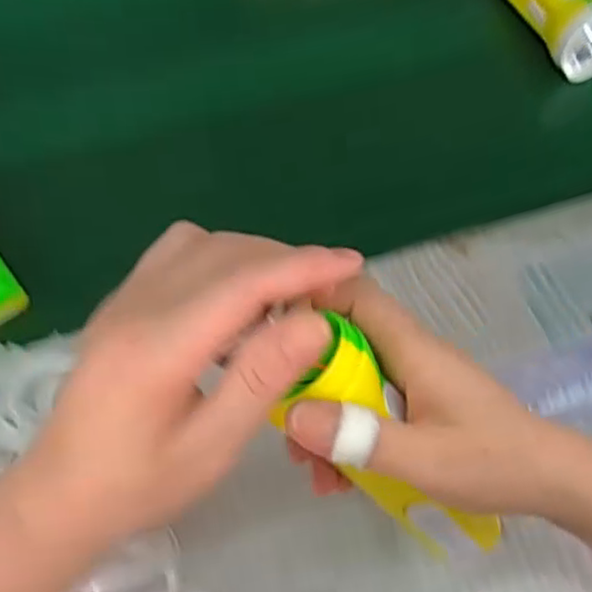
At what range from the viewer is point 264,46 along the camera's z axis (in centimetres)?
63.3

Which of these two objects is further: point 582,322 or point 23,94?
point 23,94

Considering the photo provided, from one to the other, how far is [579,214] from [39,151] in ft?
1.514

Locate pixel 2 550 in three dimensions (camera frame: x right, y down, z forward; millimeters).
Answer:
(-100, 87, 220)

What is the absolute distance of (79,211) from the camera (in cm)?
63.6

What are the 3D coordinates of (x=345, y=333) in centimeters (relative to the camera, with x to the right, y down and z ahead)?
(2.0, 1.5, 25.9)

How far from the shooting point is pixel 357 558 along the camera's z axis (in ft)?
1.230

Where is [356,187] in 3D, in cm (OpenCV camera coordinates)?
(5.7, -9.9, 63.1)

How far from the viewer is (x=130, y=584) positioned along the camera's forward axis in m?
0.345

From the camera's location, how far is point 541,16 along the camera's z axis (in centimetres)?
53.4

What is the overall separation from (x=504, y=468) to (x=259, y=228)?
0.438 meters

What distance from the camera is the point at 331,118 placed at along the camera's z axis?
2.075ft

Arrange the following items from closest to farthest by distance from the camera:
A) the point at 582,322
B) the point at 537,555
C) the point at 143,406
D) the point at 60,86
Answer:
the point at 143,406 < the point at 537,555 < the point at 582,322 < the point at 60,86

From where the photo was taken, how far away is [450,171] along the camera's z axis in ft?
1.948

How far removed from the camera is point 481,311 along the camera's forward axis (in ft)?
1.470

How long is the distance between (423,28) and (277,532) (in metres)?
0.444

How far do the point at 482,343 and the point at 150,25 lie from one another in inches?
16.18

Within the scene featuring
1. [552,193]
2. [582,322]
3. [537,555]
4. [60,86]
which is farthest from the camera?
[60,86]

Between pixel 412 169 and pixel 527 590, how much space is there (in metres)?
0.378

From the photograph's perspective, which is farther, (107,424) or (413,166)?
(413,166)

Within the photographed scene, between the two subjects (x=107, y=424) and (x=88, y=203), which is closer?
(x=107, y=424)

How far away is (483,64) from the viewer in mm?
576

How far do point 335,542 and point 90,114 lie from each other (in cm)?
44.8
